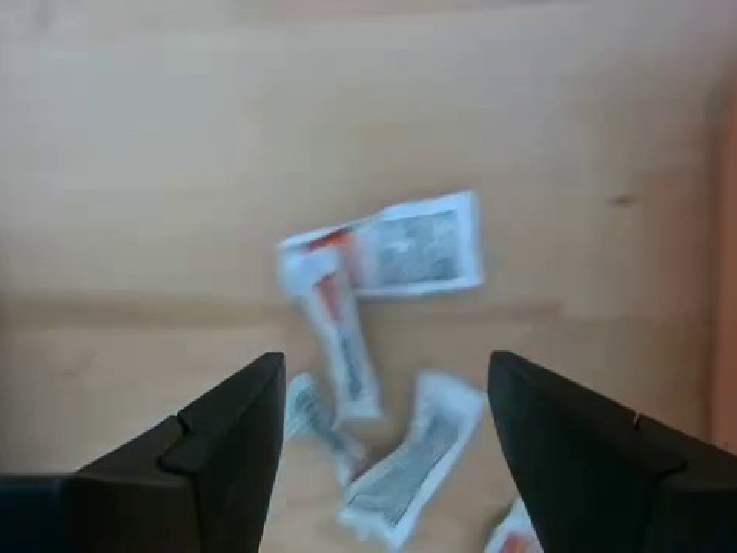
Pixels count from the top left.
The point at (x=493, y=363) nearer to the lens than the point at (x=37, y=129)? Answer yes or no. yes
For my depth test, please say which of the point at (x=588, y=126) and the point at (x=232, y=453) is the farther object. point at (x=588, y=126)
Between the point at (x=687, y=367) and the point at (x=693, y=340), what's the distance (mm)? 10
